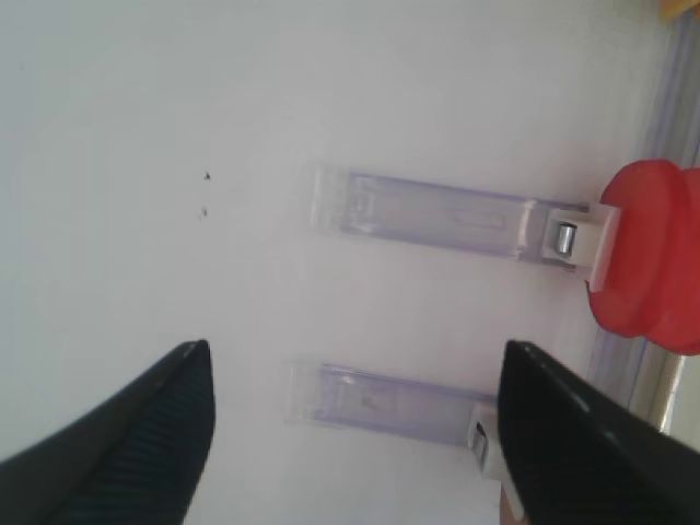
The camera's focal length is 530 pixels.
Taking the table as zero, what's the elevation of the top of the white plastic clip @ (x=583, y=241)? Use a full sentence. Measured up from the table, the highest point of the white plastic clip @ (x=583, y=241) is at 5.2 centimeters.
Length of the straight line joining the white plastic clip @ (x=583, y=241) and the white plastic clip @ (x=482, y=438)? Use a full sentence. Between the white plastic clip @ (x=583, y=241) and the white plastic clip @ (x=482, y=438), the distance is 11.3 centimeters.
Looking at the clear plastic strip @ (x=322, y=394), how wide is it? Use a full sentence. To fit around the clear plastic strip @ (x=322, y=394), the fingers should spread 3.4 centimeters.
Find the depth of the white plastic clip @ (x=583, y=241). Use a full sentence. The scene depth at the white plastic clip @ (x=583, y=241) is 24.8 centimeters.
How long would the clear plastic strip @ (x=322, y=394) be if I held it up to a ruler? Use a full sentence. The longest visible dimension of the clear plastic strip @ (x=322, y=394) is 10.6 centimeters.
